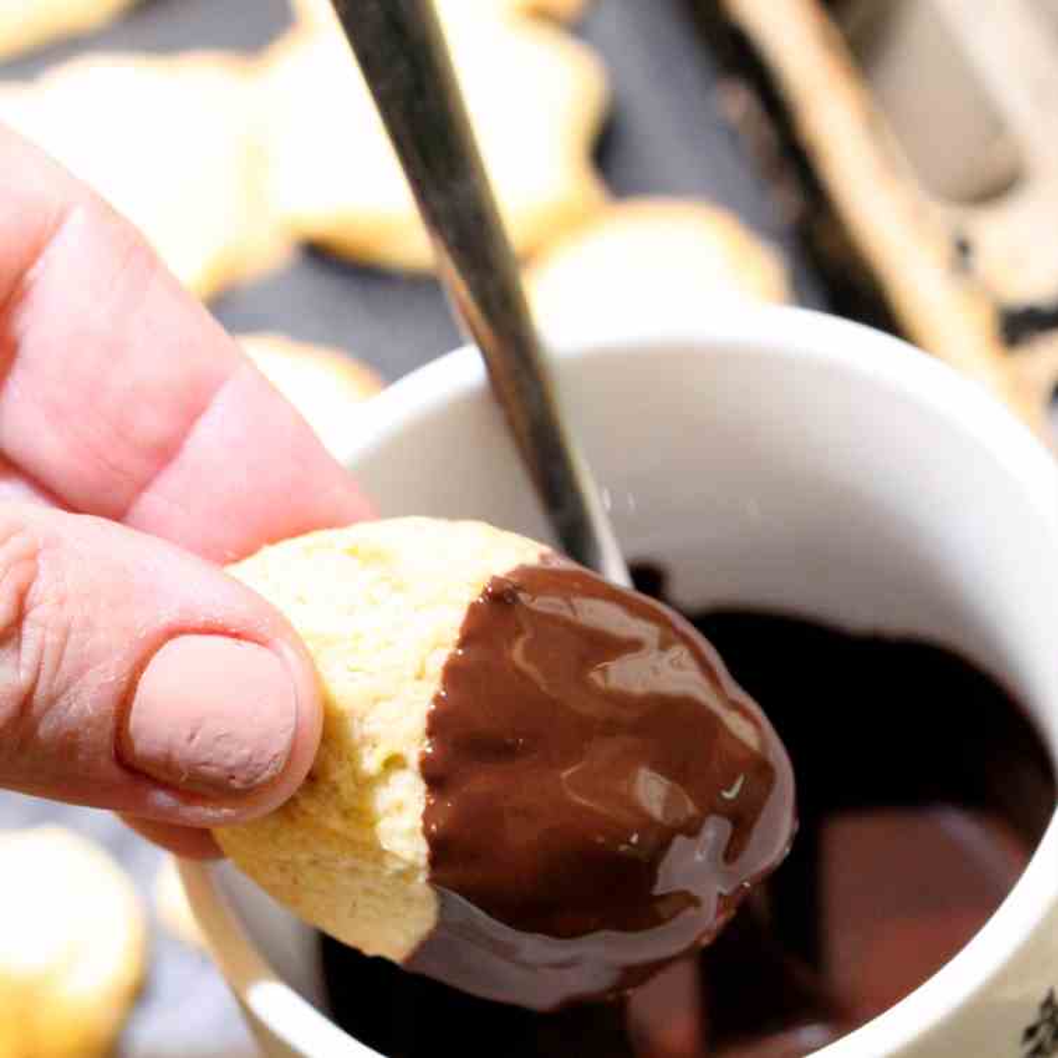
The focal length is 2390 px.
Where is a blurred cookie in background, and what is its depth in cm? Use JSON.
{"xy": [652, 267], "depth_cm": 34.3}
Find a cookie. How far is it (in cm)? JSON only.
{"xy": [510, 766], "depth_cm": 20.4}
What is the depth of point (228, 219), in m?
0.363
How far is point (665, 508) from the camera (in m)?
0.261
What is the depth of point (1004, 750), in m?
0.245
